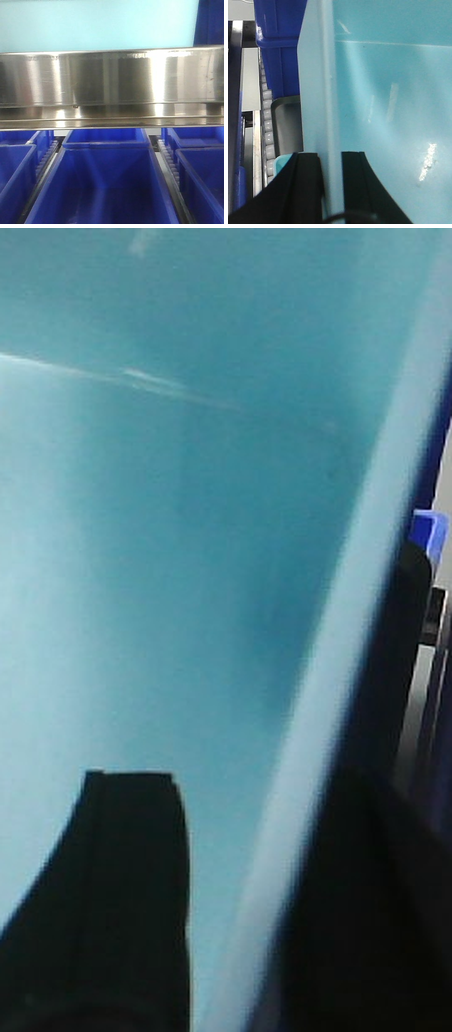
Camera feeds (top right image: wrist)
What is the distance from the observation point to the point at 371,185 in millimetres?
87

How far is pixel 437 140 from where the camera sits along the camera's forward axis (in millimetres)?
224

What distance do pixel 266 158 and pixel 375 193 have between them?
1.533ft

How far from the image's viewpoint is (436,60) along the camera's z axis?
233 millimetres

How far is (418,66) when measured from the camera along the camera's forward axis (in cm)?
22.9

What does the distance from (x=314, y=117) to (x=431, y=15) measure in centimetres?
15.4

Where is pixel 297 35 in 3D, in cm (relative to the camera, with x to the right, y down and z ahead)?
(-9.1, -16.4, 48.2)

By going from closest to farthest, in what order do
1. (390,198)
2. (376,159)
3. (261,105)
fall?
(390,198), (376,159), (261,105)

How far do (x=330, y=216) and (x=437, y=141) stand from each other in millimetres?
173

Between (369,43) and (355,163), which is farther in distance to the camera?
(369,43)

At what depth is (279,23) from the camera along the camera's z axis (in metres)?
0.46

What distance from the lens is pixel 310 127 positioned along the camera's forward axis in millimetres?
172

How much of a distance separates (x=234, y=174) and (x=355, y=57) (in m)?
0.32

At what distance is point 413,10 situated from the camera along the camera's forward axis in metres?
0.21

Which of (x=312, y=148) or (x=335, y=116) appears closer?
(x=335, y=116)

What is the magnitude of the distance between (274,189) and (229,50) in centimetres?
66.6

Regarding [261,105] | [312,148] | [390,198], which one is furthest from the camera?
[261,105]

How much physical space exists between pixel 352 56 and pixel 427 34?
76mm

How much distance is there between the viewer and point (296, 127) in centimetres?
52.8

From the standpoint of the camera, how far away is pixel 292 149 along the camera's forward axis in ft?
1.61

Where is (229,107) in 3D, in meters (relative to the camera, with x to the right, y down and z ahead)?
(-0.251, -0.011, 0.511)

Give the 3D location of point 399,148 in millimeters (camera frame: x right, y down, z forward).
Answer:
(54, 34, 217)

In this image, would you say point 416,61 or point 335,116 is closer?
point 335,116
